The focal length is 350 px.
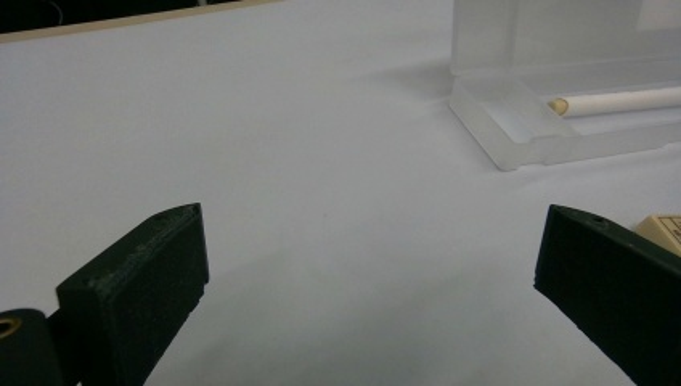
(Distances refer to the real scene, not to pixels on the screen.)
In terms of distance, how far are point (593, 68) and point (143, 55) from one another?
352 mm

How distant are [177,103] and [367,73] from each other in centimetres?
14.1

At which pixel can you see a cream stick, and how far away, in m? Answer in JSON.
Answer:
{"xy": [614, 100], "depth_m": 0.230}

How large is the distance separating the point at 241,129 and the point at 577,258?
0.625ft

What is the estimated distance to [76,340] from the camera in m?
0.058

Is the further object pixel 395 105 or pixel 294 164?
pixel 395 105

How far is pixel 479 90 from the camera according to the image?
9.38 inches

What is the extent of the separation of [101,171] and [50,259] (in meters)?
0.057

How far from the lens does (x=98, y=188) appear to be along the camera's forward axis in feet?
0.601

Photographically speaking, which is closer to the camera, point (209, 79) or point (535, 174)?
point (535, 174)

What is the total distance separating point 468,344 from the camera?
0.132m

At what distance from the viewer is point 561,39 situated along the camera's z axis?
0.239 meters

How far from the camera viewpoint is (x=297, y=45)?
0.302 metres

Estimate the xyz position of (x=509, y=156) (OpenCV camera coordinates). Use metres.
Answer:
(0.093, -0.020, 0.191)

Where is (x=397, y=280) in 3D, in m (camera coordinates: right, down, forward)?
(0.024, 0.037, 0.150)

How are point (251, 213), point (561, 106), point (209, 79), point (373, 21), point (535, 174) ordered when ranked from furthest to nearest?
point (373, 21) → point (209, 79) → point (561, 106) → point (535, 174) → point (251, 213)

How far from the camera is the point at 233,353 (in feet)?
0.420

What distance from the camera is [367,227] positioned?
169 millimetres
